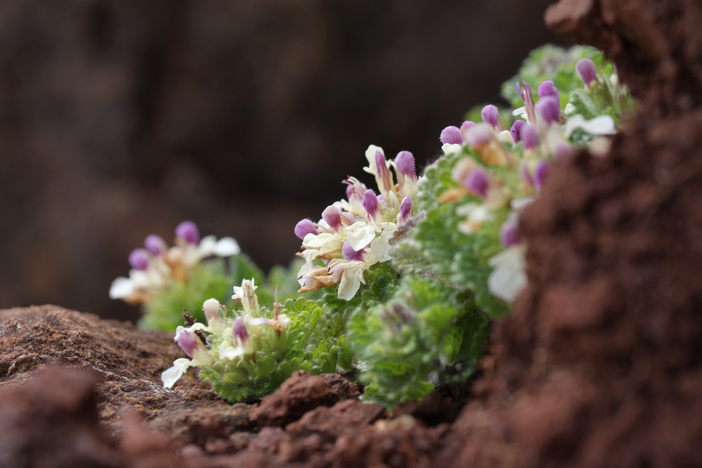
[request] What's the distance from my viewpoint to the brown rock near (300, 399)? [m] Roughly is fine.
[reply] 0.22m
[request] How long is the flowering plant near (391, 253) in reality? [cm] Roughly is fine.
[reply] 13cm
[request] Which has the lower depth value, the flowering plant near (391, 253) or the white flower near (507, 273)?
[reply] the white flower
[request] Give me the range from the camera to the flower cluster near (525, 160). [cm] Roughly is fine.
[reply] 20cm
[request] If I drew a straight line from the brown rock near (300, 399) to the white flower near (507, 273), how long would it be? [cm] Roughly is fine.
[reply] 6cm
